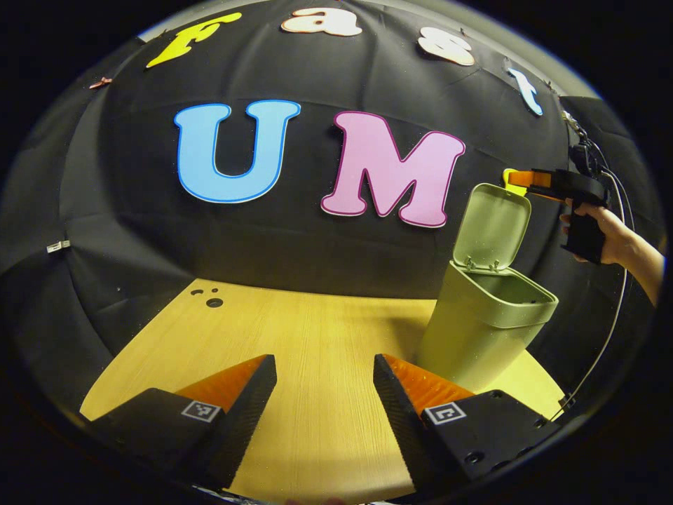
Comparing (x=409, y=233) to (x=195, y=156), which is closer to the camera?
(x=195, y=156)

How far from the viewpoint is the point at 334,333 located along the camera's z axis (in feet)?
1.761

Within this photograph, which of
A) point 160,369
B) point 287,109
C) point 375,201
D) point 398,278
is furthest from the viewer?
point 398,278

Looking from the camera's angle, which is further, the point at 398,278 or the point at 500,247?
the point at 398,278

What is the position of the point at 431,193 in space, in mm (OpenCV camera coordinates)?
(254, -179, 542)

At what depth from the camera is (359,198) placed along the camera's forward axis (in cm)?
52.9

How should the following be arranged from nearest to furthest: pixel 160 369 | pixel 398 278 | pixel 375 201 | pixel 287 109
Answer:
pixel 160 369 < pixel 287 109 < pixel 375 201 < pixel 398 278

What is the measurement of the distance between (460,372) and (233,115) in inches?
30.55

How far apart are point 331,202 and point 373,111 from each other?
281 mm

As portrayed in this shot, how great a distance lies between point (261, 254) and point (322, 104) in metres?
0.470

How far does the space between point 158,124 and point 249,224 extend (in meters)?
0.428

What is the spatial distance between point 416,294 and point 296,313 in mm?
396

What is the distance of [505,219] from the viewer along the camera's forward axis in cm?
39.1

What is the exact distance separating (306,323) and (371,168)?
1.556 feet

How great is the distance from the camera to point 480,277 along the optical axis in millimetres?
429

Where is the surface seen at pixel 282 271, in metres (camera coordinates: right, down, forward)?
(-0.156, 0.061, 0.630)

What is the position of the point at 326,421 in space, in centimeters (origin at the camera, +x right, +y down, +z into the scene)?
(-1.1, 33.0, 28.1)

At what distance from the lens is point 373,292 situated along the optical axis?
68.5 cm

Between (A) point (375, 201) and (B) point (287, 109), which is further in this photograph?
(A) point (375, 201)

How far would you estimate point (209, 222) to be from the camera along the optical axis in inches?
20.91

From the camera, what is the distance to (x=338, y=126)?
44.4cm

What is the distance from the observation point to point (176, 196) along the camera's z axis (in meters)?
0.470

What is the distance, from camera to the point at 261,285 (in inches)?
25.65
